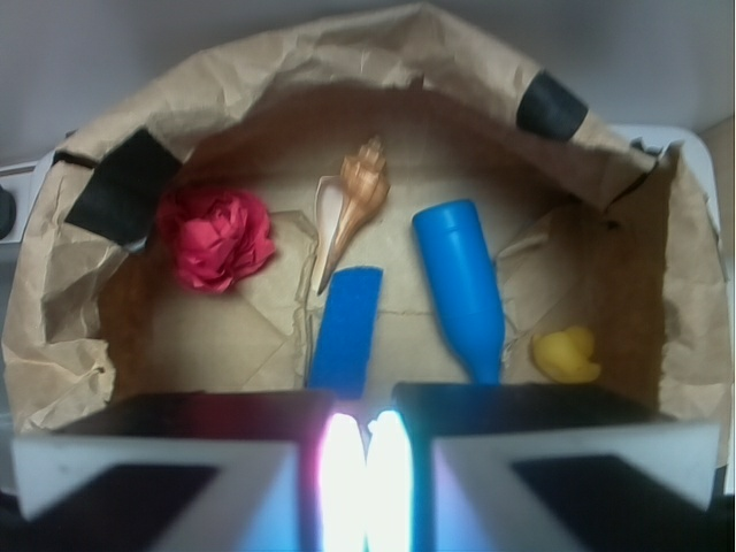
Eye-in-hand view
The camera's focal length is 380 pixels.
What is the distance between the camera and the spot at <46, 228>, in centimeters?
10.5 centimeters
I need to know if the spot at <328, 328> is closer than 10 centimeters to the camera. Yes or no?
no
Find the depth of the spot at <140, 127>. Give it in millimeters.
111 millimeters
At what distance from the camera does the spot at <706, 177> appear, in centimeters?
20.2 centimeters
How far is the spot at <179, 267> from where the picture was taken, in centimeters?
16.4 centimeters
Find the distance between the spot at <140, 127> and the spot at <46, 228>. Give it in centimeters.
4.1 centimeters
